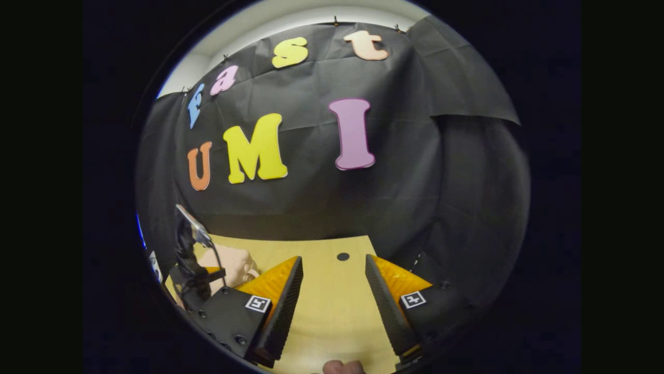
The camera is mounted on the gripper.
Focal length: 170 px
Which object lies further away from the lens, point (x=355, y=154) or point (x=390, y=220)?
Point (x=390, y=220)
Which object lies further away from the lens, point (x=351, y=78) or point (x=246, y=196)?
Point (x=246, y=196)
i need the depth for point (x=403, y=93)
0.584 metres
